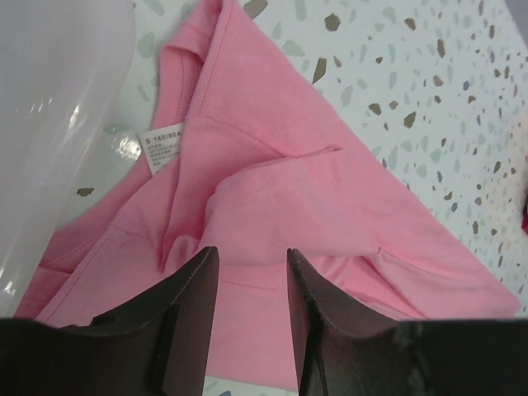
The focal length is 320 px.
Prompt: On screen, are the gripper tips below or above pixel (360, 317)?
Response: Above.

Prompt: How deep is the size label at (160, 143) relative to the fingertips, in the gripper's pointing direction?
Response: Around 0.087m.

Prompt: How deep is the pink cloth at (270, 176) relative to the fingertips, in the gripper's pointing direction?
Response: Around 0.077m.

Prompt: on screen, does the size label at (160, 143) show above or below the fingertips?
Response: Above.

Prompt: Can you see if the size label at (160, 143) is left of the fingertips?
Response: Yes.

